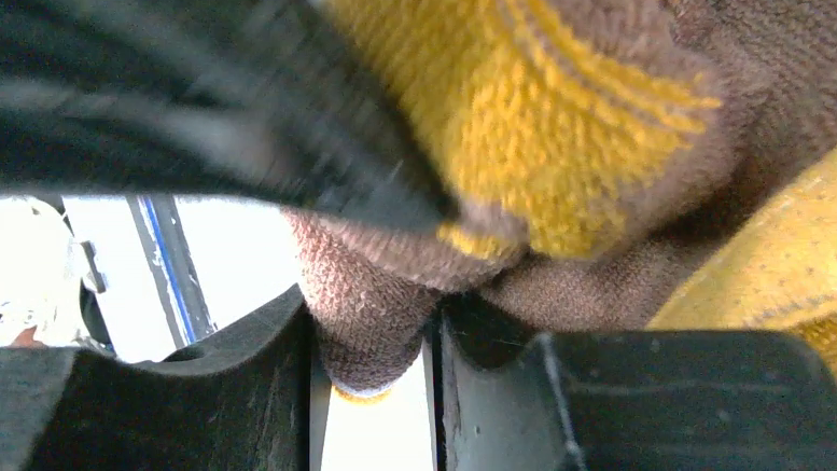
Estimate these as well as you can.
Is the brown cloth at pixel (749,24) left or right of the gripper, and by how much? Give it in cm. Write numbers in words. six centimetres right
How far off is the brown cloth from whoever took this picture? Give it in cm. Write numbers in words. eight centimetres
